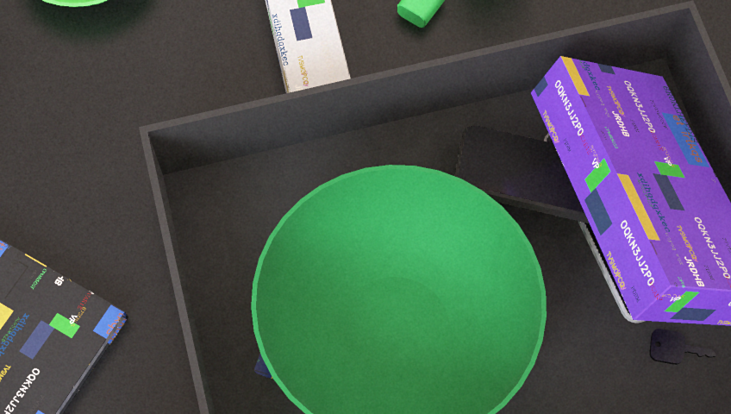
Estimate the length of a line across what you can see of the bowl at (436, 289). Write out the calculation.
True size ≈ 18.7 cm
Edges: (253, 289), (544, 289)
Apparent size = 544 - 253 = 291 px
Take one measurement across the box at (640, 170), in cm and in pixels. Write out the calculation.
True size ≈ 19.7 cm
Edges: (592, 62), (709, 324)
Apparent size = √((709 - 592)² + (324 - 62)²) = 287 px
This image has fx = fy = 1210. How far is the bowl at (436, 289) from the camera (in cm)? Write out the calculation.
Distance from the camera = focal length · true size / apparent size = 1210 · 18.7 / 291 = 77.8 cm
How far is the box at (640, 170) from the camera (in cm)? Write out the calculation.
Distance from the camera = focal length · true size / apparent size = 1210 · 19.7 / 287 = 83.1 cm
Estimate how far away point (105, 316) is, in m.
0.827
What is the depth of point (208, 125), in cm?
82.8
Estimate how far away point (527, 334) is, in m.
0.787
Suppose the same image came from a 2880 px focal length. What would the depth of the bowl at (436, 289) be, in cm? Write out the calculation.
Distance from the camera = focal length · true size / apparent size = 2880 · 18.7 / 291 = 185.1 cm
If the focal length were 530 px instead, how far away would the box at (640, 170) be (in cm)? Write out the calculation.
Distance from the camera = focal length · true size / apparent size = 530 · 19.7 / 287 = 36.4 cm
